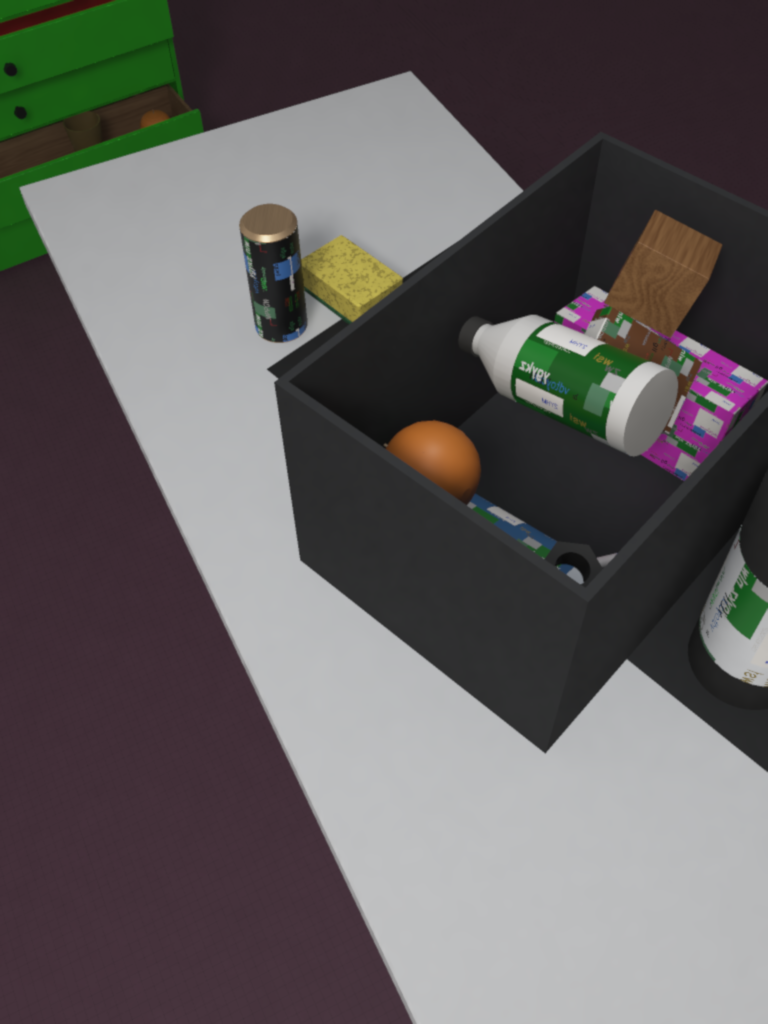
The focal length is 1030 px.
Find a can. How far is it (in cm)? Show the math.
Location: (274, 272)
Opposite edges: (266, 204), (281, 342)
Size in the image = √((281 − 266)² + (342 − 204)²) = 139 px
Real size ≈ 13.7 cm
Depth = focal length × real size / size in the image = 1030 × 13.7 / 139 = 101.5 cm
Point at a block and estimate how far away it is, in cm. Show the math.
Location: (664, 274)
Opposite edges: (640, 321), (689, 227)
Size in the image = √((689 − 640)² + (321 − 227)²) = 106 px
Real size ≈ 8.2 cm
Depth = focal length × real size / size in the image = 1030 × 8.2 / 106 = 79.7 cm
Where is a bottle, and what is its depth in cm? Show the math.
Location: (575, 379)
Opposite edges: (460, 334), (667, 419)
Size in the image = √((667 − 460)² + (419 − 334)²) = 224 px
Real size ≈ 17.7 cm
Depth = focal length × real size / size in the image = 1030 × 17.7 / 224 = 81.4 cm
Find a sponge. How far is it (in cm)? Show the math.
Location: (347, 278)
Opposite edges: (325, 306), (366, 252)
Size in the image = √((366 − 325)² + (306 − 252)²) = 68 px
Real size ≈ 6.9 cm
Depth = focal length × real size / size in the image = 1030 × 6.9 / 68 = 104.5 cm
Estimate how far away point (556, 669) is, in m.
0.674
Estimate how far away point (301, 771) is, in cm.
76.8
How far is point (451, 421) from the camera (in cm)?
93.9
